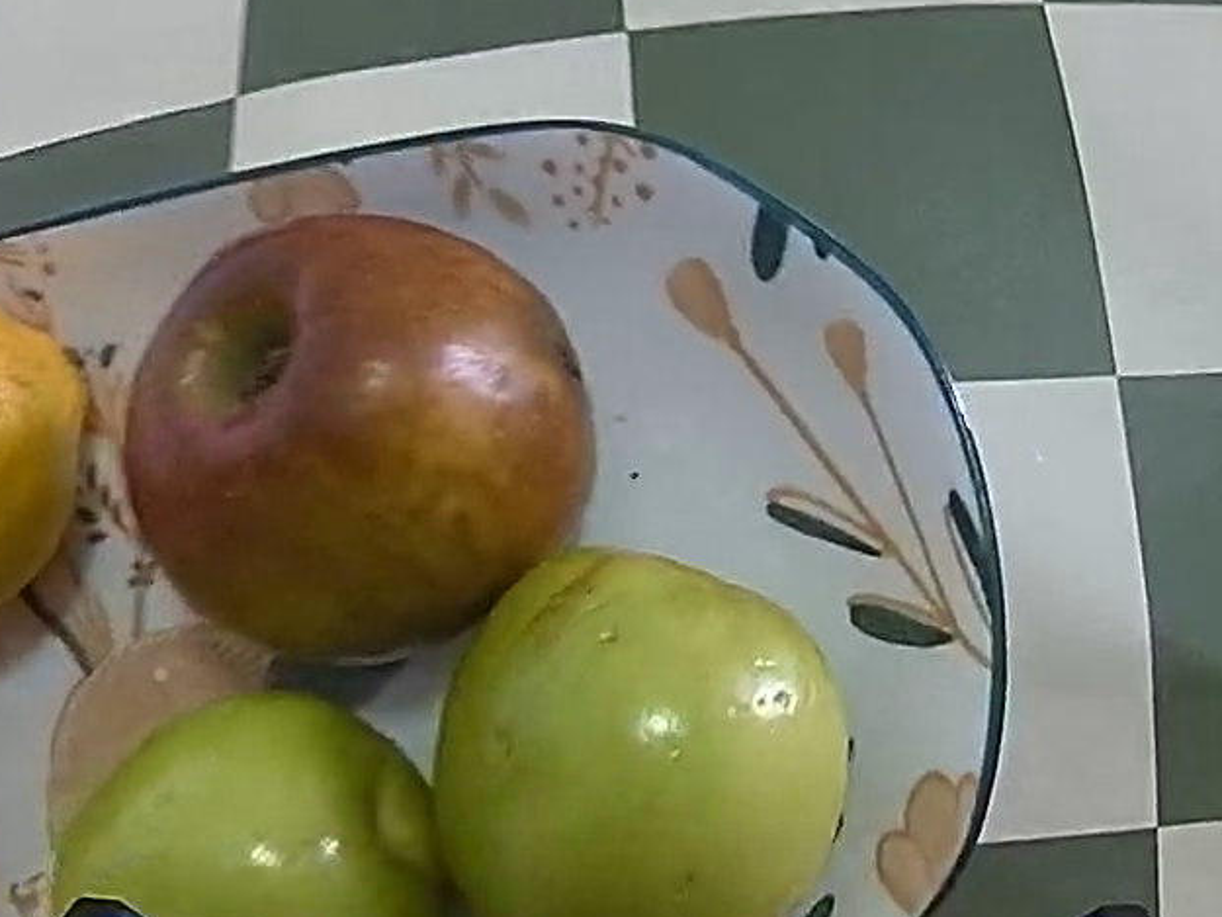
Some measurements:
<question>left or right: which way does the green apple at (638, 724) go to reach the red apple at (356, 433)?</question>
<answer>Left.</answer>
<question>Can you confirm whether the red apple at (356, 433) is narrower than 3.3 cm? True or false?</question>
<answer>False.</answer>
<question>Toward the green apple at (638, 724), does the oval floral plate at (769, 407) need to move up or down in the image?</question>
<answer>Down.</answer>
